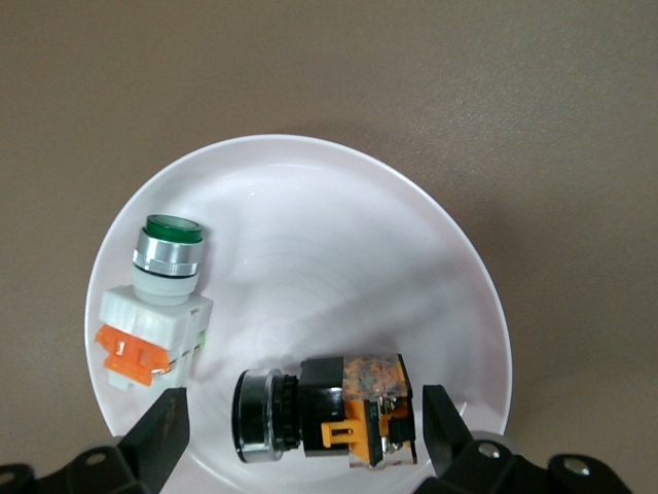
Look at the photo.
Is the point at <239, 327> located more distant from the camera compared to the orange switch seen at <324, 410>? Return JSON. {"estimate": true}
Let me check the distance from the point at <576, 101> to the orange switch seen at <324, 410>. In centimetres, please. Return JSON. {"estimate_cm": 14.7}
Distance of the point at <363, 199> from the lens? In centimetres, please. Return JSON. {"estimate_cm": 16.1}
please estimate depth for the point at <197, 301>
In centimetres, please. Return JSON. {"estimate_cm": 18.2}
